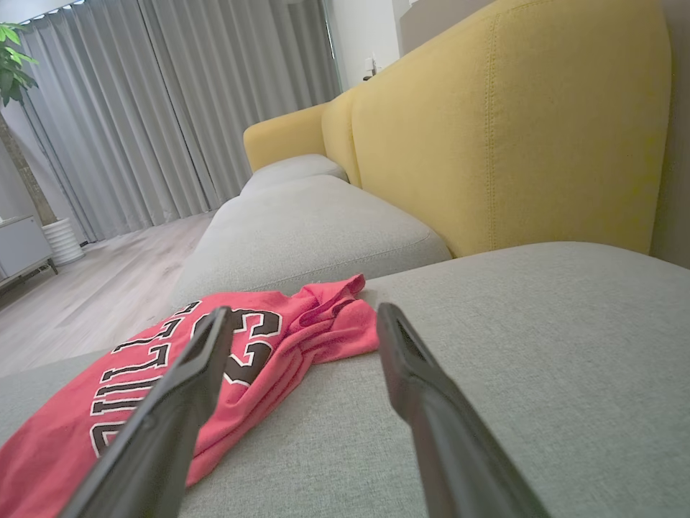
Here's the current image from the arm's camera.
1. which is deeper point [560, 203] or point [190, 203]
point [190, 203]
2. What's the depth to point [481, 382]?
0.8 ft
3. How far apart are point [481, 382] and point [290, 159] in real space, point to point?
8.5 ft
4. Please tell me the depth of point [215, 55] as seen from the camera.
10.4 ft
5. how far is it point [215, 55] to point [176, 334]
11.8 ft
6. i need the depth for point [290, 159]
8.8 ft
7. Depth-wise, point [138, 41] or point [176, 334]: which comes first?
point [176, 334]
